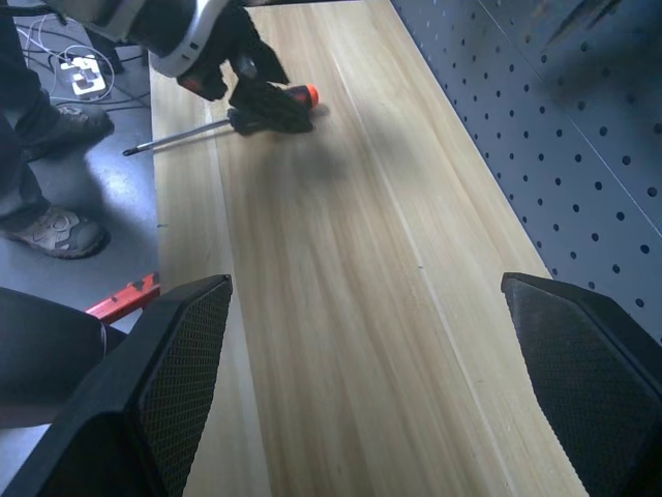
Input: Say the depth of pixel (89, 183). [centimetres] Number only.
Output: 109.3
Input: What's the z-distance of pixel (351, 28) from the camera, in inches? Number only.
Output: 18.7
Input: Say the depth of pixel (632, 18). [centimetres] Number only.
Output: 22.3
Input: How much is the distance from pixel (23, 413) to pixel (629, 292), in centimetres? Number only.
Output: 42.0
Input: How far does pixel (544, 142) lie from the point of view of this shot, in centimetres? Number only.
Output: 30.0
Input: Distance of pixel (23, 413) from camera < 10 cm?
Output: No.
